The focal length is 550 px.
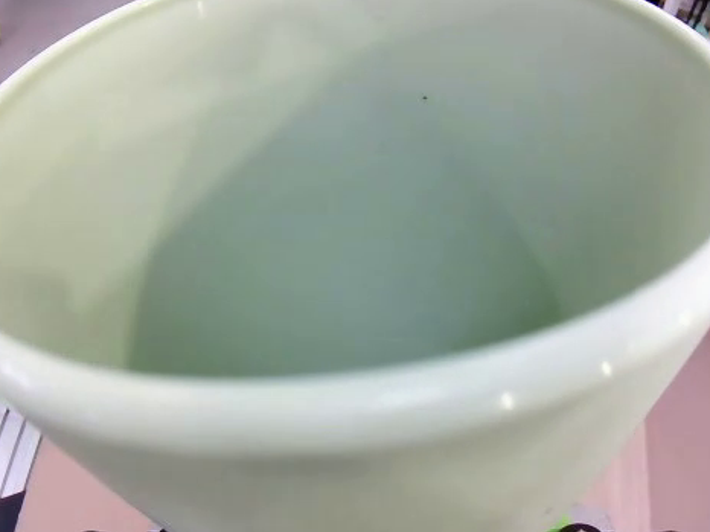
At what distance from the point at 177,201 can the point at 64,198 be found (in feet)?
0.087

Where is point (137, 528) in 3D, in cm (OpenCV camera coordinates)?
(-15.7, 18.5, 34.4)

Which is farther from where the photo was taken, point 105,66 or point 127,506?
point 127,506

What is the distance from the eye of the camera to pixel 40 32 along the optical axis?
8.159 ft

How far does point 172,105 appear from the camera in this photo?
10.5 cm

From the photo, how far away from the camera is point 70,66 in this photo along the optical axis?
0.288ft

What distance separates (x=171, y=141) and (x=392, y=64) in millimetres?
48

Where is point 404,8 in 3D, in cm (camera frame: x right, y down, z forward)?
(1.0, -5.3, 10.5)

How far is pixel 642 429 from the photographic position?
400 mm

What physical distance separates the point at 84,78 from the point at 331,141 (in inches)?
2.12

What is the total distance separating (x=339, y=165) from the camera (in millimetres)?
122

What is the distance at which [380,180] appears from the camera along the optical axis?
4.84 inches

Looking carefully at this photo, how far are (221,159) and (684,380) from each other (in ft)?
1.535

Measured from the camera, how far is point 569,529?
0.095 m

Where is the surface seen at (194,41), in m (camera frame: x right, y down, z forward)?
(-0.033, -0.045, 0.103)

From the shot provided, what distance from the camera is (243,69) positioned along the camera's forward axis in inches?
4.27

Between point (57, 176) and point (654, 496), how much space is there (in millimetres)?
444

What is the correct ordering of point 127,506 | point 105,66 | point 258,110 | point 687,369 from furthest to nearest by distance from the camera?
point 687,369 → point 127,506 → point 258,110 → point 105,66

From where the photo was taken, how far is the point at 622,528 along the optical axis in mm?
344

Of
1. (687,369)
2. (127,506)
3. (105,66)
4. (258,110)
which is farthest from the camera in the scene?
(687,369)

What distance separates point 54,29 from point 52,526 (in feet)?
9.738

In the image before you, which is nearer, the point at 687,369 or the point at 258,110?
the point at 258,110

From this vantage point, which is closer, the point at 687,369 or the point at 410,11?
the point at 410,11
